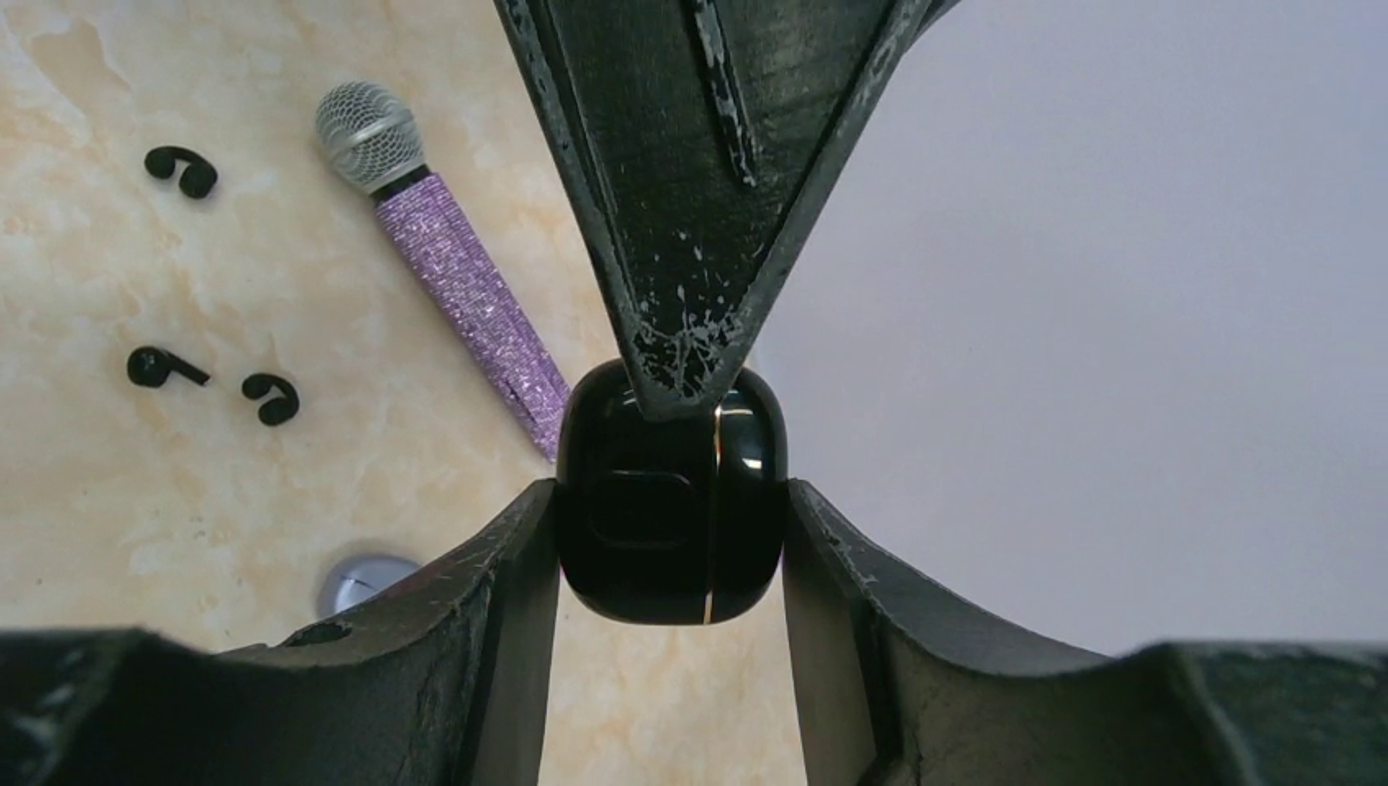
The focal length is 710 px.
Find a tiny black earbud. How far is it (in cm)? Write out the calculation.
Location: (262, 383)
Edge pixels: (257, 374), (287, 419)
Apparent size = sqrt((287 - 257)**2 + (419 - 374)**2) = 54 px
Real size ~ 2.6 cm
Depth = focal length * real size / apparent size = 710 * 2.6 / 54 = 34.2 cm
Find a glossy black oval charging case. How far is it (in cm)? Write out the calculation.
Location: (671, 483)
Edge pixels: (558, 492), (784, 492)
Apparent size = 784 - 558 = 226 px
Real size ~ 4.2 cm
Depth = focal length * real size / apparent size = 710 * 4.2 / 226 = 13.2 cm
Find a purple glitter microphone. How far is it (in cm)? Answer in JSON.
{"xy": [369, 135], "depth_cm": 35.3}
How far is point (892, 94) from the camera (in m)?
0.583
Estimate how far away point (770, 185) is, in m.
0.095
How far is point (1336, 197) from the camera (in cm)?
42.3
